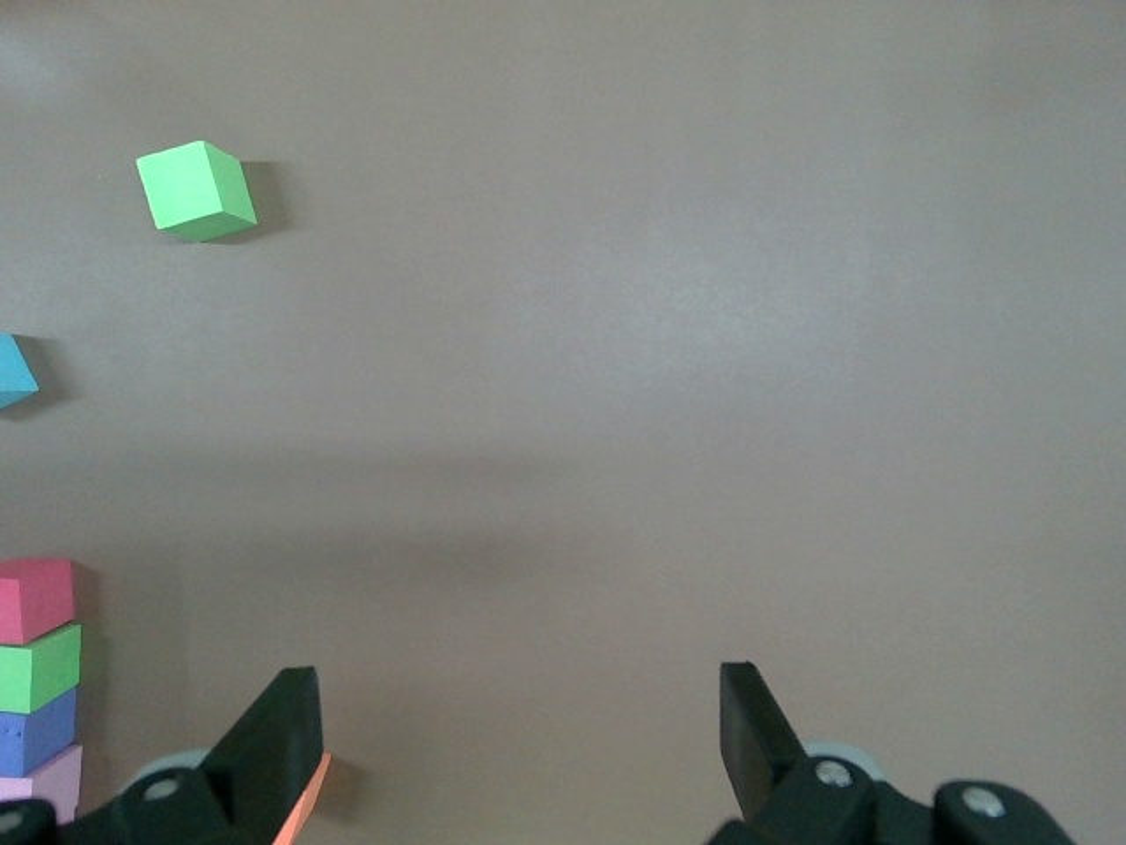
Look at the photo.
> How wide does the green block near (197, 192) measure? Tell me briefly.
I'd estimate 8.1 centimetres.
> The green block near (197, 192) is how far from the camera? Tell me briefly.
The depth is 56.3 centimetres.
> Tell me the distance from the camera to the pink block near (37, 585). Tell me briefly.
61.7 centimetres or so.
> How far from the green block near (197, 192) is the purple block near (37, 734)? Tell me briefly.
Around 51.5 centimetres, point to point.
